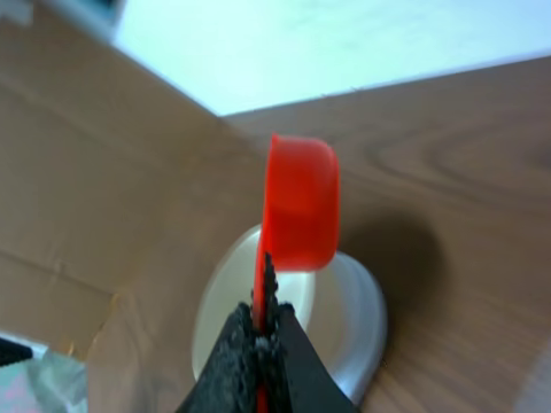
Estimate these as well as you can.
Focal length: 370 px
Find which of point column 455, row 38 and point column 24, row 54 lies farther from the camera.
point column 24, row 54
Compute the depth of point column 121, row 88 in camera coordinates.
about 97.7 cm
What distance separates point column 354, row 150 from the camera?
about 50.2 cm
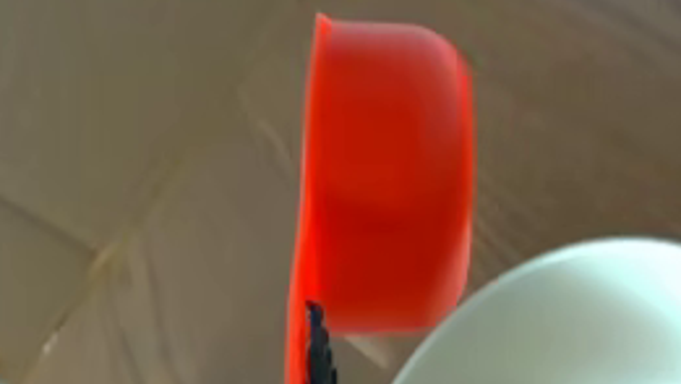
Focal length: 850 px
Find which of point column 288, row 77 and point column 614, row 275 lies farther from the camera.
point column 288, row 77
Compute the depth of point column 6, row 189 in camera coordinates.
about 95.6 cm
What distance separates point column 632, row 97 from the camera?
about 45.5 cm
